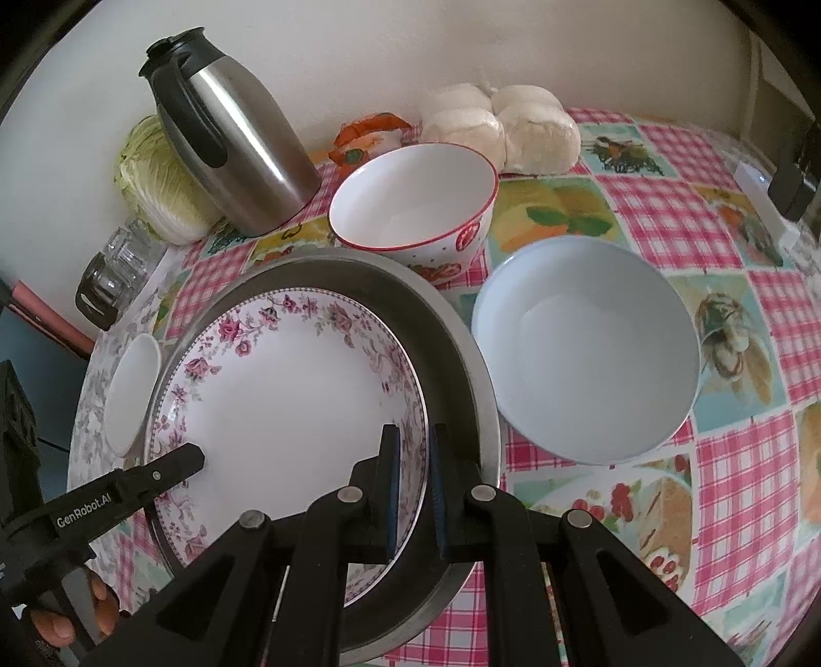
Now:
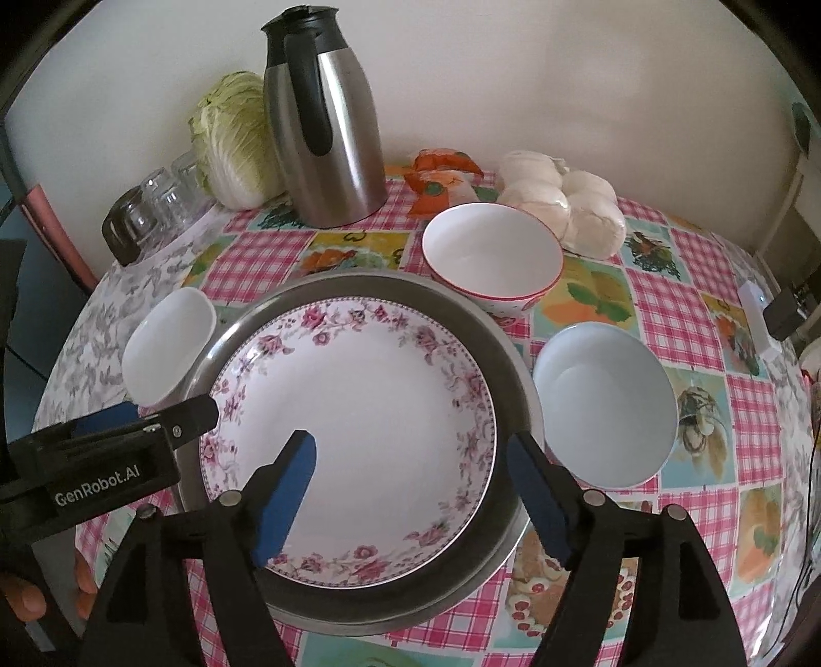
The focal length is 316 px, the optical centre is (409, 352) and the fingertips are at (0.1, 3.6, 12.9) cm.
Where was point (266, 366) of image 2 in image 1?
[198, 392]
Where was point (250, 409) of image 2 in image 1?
[193, 438]
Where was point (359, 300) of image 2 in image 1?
[265, 296]
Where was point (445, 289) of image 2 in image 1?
[355, 254]
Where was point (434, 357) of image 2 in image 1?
[353, 337]
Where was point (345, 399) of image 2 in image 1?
[276, 406]
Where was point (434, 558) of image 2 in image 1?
[383, 577]
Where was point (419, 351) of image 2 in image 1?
[338, 334]
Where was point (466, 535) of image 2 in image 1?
[413, 547]
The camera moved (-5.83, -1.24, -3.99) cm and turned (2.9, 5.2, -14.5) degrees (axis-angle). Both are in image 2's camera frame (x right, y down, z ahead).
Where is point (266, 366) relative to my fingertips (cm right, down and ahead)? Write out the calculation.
In image 1: (198, 392)
Lens distortion: too large to triangulate
Estimated depth ≈ 20.7 cm
Right of the camera ≈ -10.1 cm
Down from the camera ≈ 1.0 cm
Offset = (right, down, depth) - fingertips = (-10.1, 1.0, 20.7) - (0.1, 3.6, 12.9) = (-10.2, -2.6, 7.8) cm
Would the fingertips close on that exact spot? no
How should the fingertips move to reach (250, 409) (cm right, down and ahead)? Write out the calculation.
In image 1: (193, 438)
Lens distortion: too large to triangulate
Estimated depth ≈ 19.6 cm
Right of the camera ≈ -11.0 cm
Down from the camera ≈ 3.9 cm
Offset = (right, down, depth) - fingertips = (-11.0, 3.9, 19.6) - (0.1, 3.6, 12.9) = (-11.1, 0.3, 6.7) cm
Would the fingertips close on that exact spot? no
